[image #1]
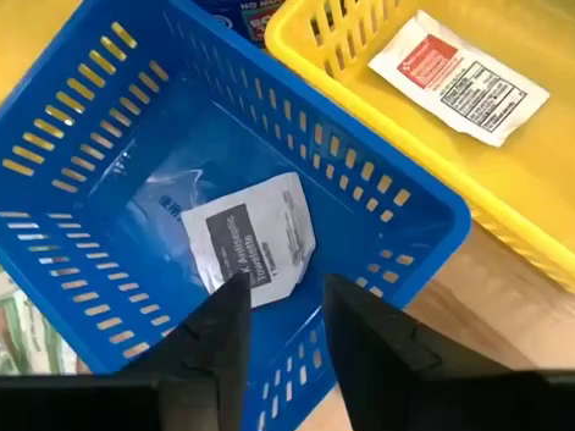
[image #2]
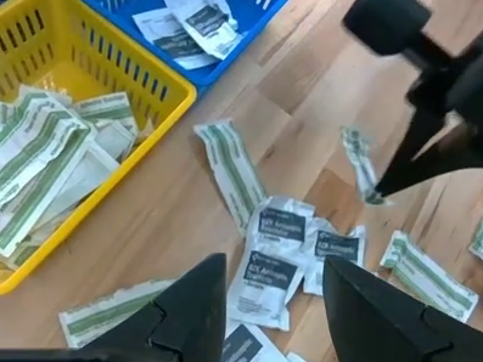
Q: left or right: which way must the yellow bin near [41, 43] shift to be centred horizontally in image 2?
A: Right.
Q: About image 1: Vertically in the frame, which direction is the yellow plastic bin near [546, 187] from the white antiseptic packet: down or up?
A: Down.
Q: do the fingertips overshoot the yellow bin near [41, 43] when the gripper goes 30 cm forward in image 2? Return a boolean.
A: True
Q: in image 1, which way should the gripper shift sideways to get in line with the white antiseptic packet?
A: Right.
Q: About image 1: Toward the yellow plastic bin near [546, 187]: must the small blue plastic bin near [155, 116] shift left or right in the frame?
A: Right.
